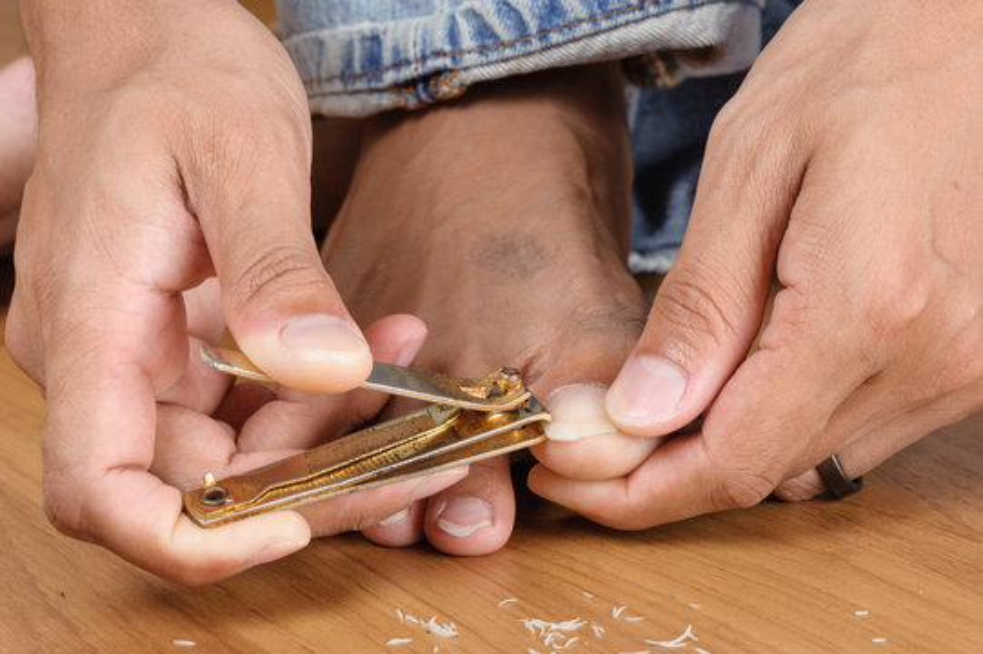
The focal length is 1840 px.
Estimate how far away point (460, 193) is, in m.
0.480
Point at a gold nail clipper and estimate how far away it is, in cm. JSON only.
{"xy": [380, 445], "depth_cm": 37.1}
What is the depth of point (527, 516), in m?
0.408
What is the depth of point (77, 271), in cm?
36.1
